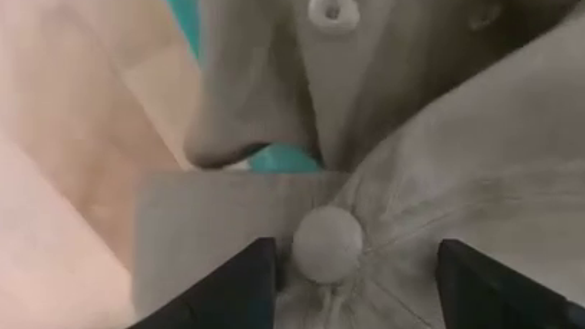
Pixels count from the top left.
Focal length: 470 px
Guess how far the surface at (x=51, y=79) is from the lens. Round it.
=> Estimated at 18 centimetres.
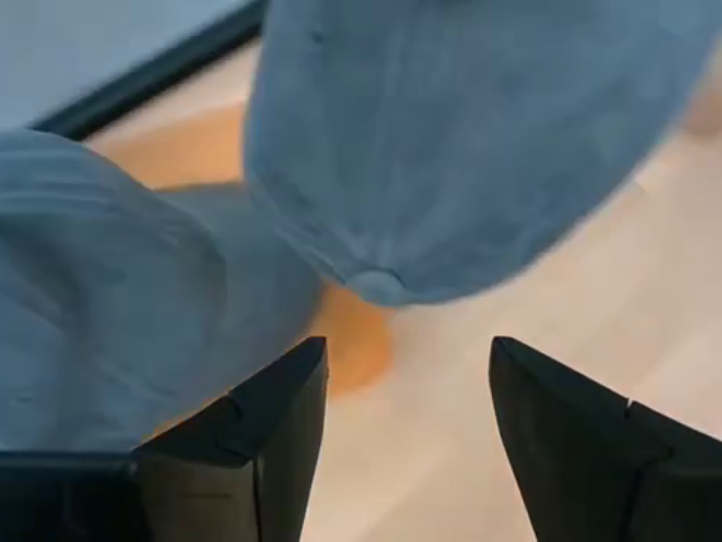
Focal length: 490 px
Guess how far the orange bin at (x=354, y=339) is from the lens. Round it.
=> Estimated at 33 centimetres.
